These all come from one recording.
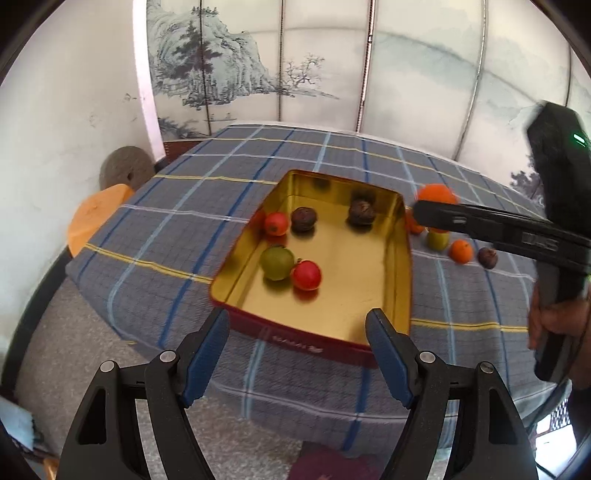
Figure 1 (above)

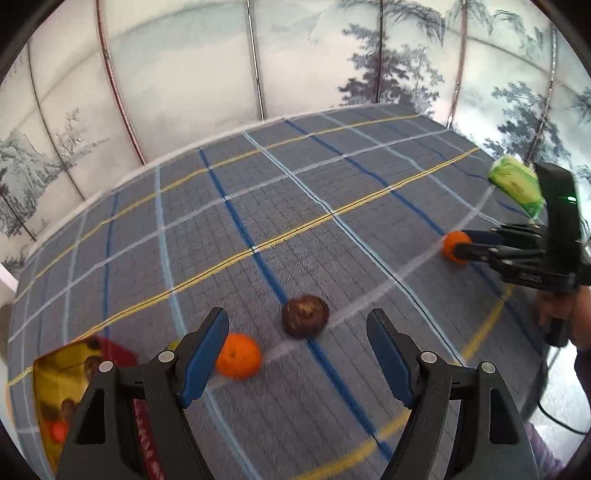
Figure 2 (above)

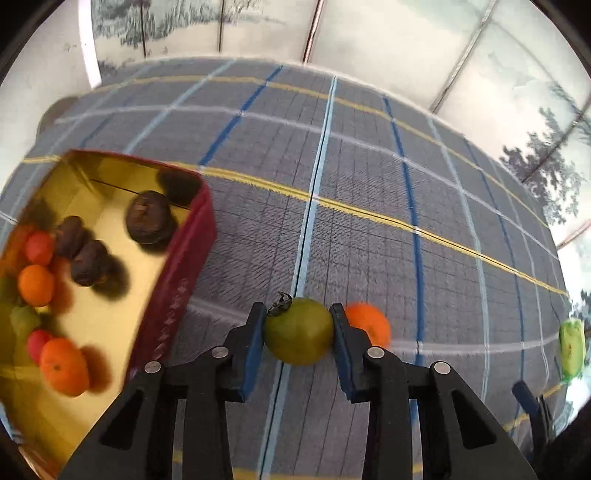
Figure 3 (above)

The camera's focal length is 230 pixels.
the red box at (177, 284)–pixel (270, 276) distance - 6 centimetres
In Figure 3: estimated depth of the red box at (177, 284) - 11 centimetres
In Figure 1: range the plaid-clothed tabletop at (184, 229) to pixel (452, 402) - 40 centimetres
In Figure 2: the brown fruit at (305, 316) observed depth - 17 centimetres
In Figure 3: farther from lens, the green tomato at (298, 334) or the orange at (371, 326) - The orange
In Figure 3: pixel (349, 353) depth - 8 centimetres
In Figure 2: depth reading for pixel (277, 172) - 34 centimetres
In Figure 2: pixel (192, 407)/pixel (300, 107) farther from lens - Pixel (300, 107)
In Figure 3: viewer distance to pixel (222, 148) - 20 centimetres
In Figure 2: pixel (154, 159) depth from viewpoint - 68 centimetres
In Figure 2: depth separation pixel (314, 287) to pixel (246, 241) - 4 centimetres
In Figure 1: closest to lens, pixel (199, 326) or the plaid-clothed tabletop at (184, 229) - Pixel (199, 326)
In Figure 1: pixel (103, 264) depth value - 25 centimetres
